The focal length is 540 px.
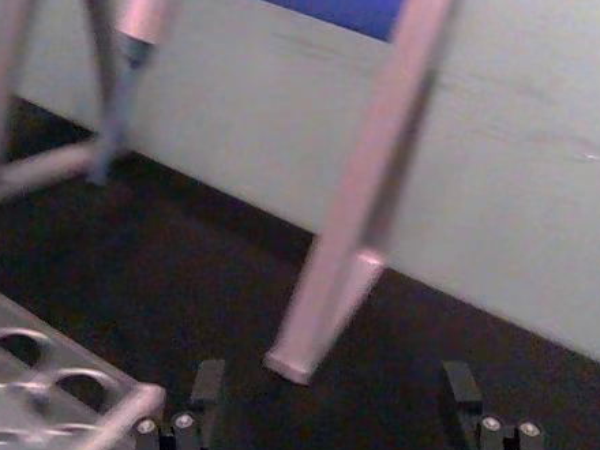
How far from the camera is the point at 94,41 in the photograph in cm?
45.5

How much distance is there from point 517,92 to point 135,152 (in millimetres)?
369

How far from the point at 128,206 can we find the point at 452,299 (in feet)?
0.939

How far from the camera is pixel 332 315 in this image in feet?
1.249

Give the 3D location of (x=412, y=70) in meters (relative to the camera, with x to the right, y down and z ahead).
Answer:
(0.059, -0.081, 0.277)

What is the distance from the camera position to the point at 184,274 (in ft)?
1.317

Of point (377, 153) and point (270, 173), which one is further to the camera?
point (270, 173)

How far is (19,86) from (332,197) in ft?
1.246

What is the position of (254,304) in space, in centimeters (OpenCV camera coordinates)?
(-3.3, 5.7, 39.1)

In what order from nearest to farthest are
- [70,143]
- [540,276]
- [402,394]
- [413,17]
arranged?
[413,17]
[402,394]
[540,276]
[70,143]

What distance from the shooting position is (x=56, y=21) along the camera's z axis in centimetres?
54.4

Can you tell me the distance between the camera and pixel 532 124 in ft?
1.283

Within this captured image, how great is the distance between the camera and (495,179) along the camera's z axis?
1.366ft

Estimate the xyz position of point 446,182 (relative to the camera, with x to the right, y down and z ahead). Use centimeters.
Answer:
(11.9, -3.5, 43.3)

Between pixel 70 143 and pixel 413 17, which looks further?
pixel 70 143

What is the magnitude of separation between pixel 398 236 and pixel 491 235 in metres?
0.077

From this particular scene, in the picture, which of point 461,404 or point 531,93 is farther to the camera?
point 531,93

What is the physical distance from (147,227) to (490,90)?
28.9 cm

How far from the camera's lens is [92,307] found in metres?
0.351

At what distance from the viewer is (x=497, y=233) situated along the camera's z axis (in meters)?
0.431

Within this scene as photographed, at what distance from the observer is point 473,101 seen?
403mm

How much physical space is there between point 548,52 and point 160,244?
12.67 inches

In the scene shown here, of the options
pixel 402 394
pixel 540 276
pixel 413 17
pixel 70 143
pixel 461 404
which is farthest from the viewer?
pixel 70 143
